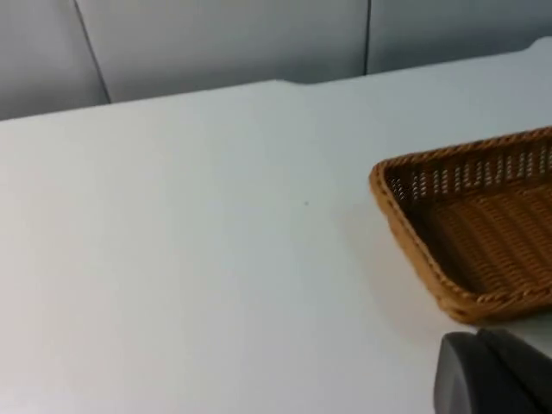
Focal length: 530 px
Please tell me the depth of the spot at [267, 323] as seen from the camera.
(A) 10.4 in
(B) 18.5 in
(B)
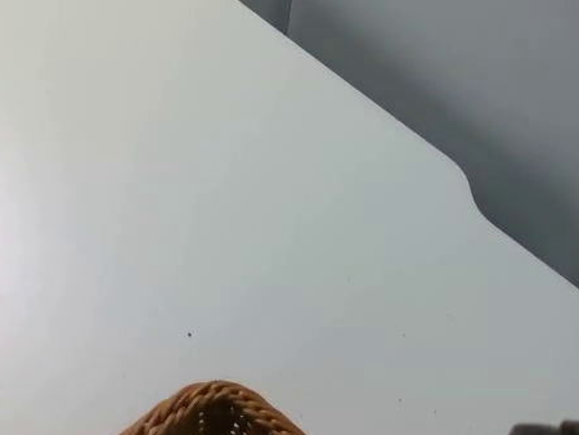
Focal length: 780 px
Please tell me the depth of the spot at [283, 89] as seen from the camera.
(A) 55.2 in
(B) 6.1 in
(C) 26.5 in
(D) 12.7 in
(C)
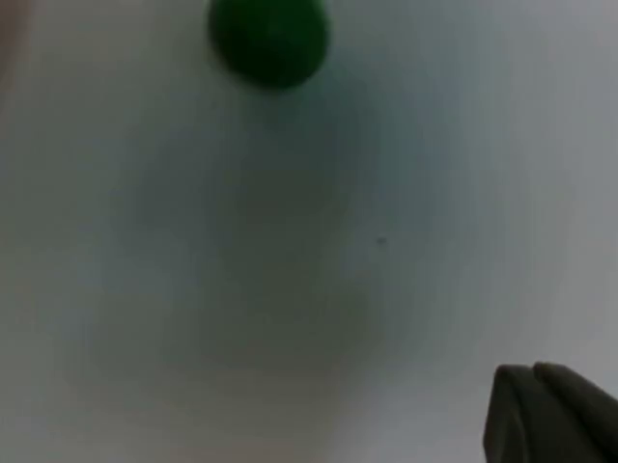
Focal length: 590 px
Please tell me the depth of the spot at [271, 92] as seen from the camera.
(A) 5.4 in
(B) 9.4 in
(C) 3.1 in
(B)
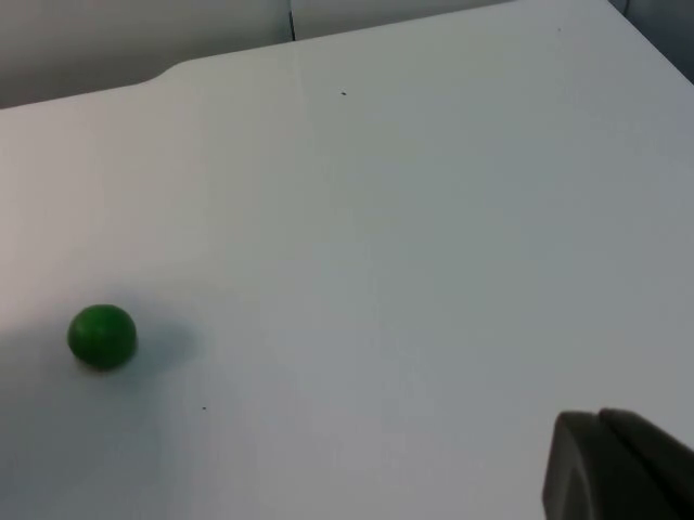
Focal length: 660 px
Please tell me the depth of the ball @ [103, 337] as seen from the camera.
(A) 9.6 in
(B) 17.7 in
(B)
